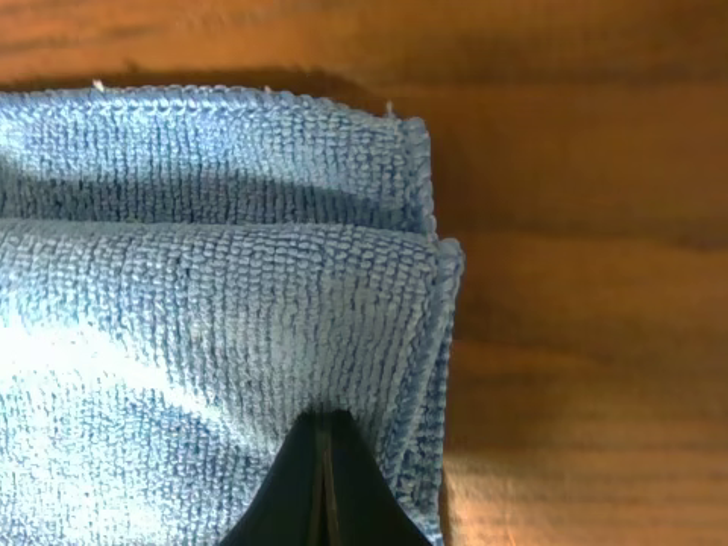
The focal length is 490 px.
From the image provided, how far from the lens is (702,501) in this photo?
9.2 cm

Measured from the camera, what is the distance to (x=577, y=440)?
93 mm

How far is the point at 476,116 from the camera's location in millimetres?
85

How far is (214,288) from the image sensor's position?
0.284 ft

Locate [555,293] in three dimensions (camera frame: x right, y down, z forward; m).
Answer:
(0.033, 0.004, 0.088)

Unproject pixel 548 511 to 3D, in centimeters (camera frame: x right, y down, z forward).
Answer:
(3.4, 4.5, 9.6)

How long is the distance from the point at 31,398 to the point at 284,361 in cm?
5.7

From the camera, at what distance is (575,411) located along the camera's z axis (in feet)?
0.301

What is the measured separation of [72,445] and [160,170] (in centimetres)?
6.1

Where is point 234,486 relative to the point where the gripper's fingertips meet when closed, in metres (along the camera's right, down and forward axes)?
(-0.017, 0.009, 0.003)

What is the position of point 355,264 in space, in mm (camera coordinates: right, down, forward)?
(-2, -1, 85)

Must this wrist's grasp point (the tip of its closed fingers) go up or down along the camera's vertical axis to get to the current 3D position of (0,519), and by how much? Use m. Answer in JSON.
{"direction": "down", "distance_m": 0.022}

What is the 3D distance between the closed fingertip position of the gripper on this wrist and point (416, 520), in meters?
0.023

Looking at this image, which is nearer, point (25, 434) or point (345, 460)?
point (345, 460)

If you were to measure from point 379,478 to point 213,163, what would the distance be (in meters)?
0.062

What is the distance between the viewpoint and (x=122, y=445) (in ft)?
0.320

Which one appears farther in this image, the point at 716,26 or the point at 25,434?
the point at 25,434

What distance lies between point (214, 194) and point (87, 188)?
1.08 inches

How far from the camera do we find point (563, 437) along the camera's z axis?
9.3 cm

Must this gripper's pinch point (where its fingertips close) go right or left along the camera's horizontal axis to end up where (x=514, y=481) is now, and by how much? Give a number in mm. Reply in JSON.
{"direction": "right", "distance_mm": 38}

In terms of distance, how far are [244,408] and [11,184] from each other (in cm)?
6.8

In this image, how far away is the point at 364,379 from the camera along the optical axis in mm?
89

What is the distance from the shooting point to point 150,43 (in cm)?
8.9

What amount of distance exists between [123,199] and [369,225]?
5.0 cm
